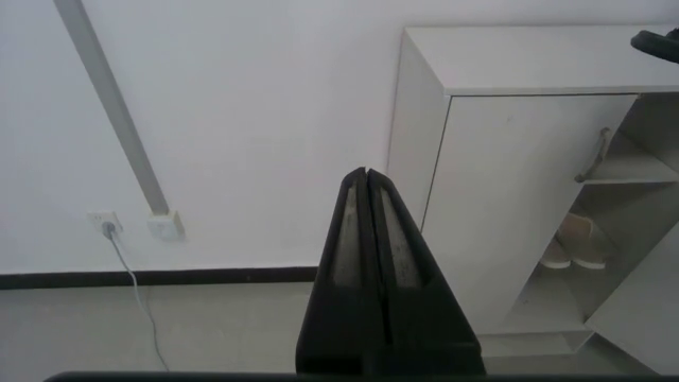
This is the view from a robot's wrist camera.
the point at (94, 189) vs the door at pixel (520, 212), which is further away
point at (94, 189)
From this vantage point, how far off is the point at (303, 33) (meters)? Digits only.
0.607
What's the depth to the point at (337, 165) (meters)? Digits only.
0.783
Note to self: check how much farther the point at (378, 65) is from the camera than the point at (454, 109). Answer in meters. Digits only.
0.242
